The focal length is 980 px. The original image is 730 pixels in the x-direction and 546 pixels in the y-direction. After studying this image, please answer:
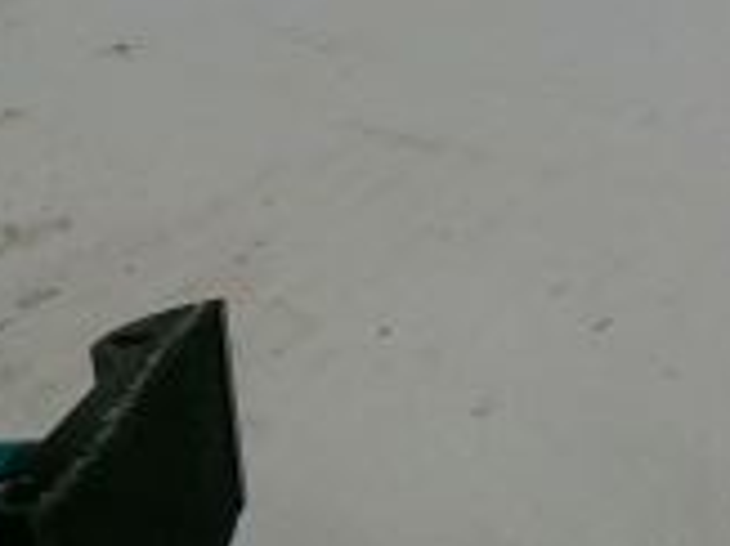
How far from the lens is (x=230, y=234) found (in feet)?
0.787

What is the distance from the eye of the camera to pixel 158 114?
0.302m

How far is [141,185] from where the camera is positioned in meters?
0.267

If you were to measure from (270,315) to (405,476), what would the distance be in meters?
0.057

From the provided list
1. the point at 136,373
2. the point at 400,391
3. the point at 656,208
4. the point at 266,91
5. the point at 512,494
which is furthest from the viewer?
the point at 266,91

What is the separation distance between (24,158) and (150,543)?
22.9 centimetres

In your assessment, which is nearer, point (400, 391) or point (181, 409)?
point (181, 409)

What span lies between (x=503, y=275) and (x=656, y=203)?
43 mm

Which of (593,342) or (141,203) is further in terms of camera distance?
(141,203)

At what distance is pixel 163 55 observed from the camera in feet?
1.109

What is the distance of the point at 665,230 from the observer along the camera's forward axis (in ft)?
0.699

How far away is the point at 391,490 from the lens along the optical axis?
166 mm

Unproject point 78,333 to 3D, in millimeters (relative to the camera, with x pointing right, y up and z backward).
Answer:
(-60, -13, -217)

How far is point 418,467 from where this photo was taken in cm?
16.9

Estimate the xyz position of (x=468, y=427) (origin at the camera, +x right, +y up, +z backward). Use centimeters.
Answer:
(1.9, -2.8, -17.5)

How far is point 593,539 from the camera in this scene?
5.91 inches

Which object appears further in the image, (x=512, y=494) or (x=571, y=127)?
(x=571, y=127)

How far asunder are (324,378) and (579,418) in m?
0.051

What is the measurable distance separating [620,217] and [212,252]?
9.5 cm

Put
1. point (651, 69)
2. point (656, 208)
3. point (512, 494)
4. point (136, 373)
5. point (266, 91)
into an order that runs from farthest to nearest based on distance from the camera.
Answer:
point (266, 91)
point (651, 69)
point (656, 208)
point (512, 494)
point (136, 373)

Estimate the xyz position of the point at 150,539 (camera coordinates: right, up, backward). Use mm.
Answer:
(-17, -22, -82)

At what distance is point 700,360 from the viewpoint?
17.8 cm

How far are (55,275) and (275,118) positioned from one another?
3.20 inches
